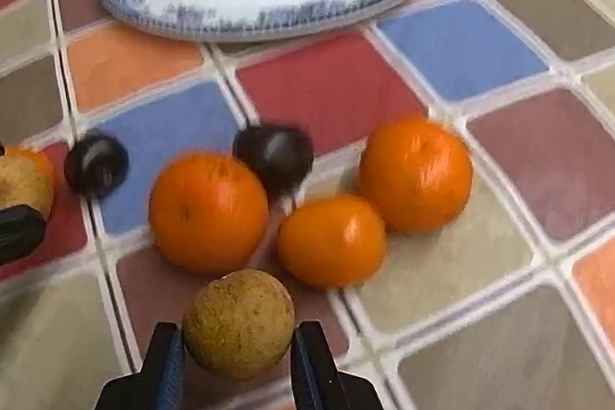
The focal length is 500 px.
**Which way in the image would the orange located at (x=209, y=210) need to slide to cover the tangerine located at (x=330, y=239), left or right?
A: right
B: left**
A

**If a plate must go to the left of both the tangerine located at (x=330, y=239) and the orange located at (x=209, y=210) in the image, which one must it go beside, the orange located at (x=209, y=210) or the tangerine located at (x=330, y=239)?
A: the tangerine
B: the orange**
B

